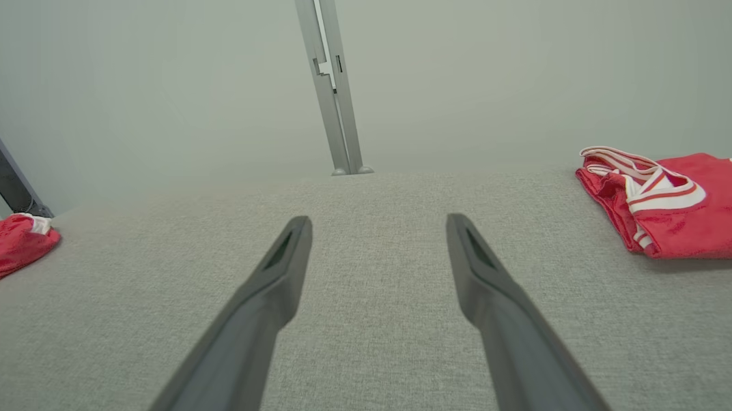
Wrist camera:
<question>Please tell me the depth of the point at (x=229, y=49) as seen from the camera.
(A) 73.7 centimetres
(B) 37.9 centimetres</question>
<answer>(A)</answer>
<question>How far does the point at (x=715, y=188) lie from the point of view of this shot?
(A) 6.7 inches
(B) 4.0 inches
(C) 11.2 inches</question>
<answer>(C)</answer>
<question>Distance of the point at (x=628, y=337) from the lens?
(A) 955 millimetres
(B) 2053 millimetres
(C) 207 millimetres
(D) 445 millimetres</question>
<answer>(C)</answer>
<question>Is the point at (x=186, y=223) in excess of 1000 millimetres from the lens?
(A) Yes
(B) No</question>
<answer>(B)</answer>
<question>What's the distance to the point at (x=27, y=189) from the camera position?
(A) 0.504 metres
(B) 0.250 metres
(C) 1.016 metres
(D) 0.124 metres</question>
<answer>(C)</answer>
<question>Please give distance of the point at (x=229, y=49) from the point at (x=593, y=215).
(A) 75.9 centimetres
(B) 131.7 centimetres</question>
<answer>(A)</answer>
